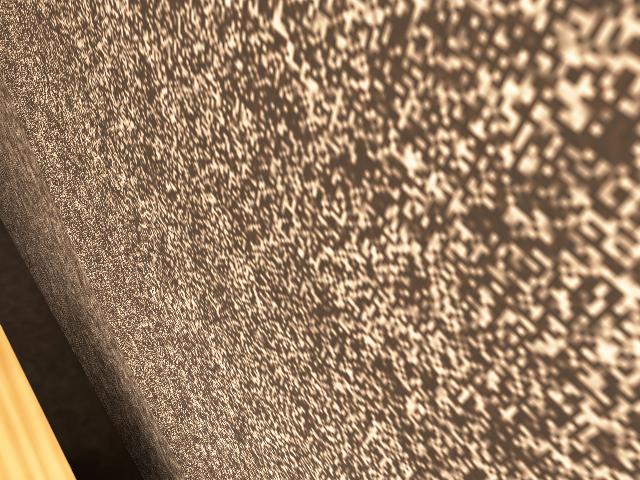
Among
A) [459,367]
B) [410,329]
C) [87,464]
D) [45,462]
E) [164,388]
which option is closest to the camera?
[459,367]

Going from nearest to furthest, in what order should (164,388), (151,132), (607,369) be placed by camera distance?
(607,369), (151,132), (164,388)

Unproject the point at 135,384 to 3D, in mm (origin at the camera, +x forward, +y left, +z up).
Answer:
(1273, 416, -326)

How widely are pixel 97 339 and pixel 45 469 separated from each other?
401 mm

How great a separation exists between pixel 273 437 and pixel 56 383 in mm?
1621

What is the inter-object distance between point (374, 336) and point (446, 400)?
0.219 ft

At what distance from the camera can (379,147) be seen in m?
0.319

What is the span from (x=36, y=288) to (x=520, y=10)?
2.338 metres

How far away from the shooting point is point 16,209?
1.817m

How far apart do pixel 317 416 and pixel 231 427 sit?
29.1 centimetres

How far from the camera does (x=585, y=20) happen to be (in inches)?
8.05

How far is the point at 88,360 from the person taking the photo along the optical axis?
1.815 m

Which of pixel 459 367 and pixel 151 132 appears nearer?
pixel 459 367

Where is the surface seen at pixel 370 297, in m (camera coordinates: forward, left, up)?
(0.384, -0.034, -0.039)

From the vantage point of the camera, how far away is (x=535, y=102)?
232 mm

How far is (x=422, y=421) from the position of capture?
391 mm

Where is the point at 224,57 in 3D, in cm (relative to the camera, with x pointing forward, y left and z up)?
(41.7, 7.1, 13.5)

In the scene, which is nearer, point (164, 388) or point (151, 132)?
point (151, 132)

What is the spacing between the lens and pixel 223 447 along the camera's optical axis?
0.857 metres

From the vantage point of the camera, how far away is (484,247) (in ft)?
0.934

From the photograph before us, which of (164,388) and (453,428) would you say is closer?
(453,428)

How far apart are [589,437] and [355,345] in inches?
7.16

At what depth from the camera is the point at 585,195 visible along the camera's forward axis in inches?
9.07
